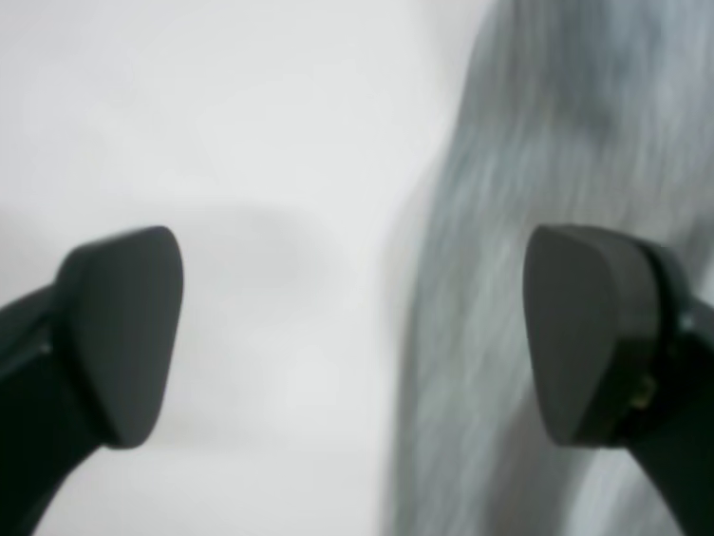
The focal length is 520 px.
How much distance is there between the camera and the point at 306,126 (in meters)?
0.193

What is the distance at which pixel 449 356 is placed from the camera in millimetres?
176

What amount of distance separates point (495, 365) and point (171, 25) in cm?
17.9

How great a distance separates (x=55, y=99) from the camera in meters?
0.214

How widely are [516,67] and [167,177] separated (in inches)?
5.25

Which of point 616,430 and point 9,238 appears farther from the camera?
point 9,238

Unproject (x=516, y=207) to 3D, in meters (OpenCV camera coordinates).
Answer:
(0.054, -0.020, 0.173)

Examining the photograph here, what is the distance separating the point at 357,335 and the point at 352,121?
0.254 ft

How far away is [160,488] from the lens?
19.2 cm

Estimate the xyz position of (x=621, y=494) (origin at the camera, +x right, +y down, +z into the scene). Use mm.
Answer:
(87, 74, 163)

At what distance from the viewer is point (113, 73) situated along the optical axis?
8.30 inches

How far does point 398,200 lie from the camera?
0.184 meters

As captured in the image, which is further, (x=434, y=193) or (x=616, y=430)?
(x=434, y=193)

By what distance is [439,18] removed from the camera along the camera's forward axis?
0.189 m

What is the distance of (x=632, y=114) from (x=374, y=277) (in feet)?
0.327

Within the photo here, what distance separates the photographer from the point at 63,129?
0.695 feet

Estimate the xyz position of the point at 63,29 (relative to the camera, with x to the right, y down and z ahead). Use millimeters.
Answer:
(-120, -97, 217)

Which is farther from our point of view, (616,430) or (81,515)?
(81,515)

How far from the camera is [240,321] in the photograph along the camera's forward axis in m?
0.190

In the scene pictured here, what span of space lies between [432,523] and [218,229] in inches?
5.13

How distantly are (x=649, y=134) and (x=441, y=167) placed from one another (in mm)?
67
